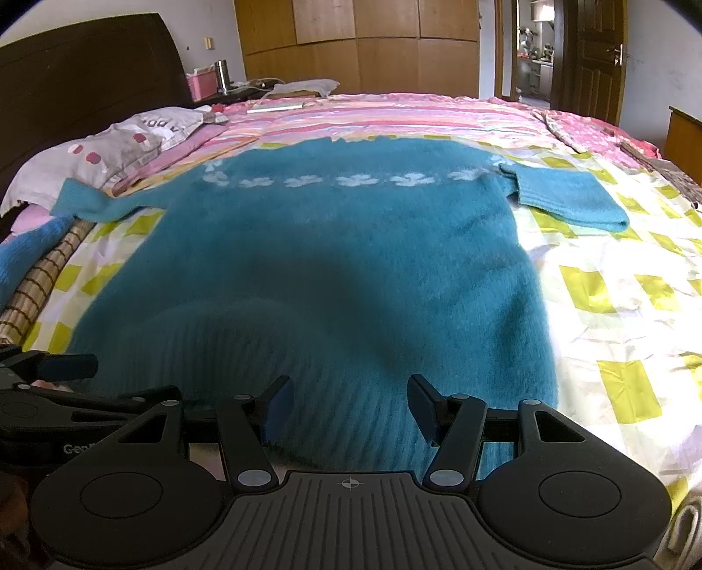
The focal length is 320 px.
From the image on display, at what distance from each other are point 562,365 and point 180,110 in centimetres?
106.1

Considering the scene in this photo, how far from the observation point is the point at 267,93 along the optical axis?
4.146 ft

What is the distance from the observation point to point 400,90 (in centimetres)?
189.1

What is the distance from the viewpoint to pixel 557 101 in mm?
2567

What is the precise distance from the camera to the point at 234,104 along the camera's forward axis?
3.922ft

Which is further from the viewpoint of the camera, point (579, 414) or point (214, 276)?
point (214, 276)

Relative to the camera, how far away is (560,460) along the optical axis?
0.055 metres

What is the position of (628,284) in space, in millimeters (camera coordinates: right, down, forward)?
(282, -19, 246)

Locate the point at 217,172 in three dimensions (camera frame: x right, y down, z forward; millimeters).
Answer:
(-201, -196, 437)

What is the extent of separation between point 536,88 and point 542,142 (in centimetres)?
499.7

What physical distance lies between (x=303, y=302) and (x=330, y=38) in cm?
227.4

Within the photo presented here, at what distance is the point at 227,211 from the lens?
360 mm

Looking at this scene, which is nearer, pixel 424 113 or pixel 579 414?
pixel 579 414

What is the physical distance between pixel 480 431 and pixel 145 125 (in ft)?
3.250

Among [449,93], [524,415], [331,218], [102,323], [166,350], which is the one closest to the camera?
[524,415]

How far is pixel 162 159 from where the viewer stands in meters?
0.659

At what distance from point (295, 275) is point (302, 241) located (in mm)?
50

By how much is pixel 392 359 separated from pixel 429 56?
7.524 feet

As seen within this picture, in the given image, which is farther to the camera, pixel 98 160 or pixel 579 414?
pixel 98 160

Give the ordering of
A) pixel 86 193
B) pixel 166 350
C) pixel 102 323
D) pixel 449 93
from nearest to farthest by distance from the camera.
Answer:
pixel 166 350, pixel 102 323, pixel 86 193, pixel 449 93

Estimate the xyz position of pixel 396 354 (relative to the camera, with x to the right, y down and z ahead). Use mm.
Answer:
(29, 32, 205)

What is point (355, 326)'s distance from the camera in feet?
0.735

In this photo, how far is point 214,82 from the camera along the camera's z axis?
1.290 m
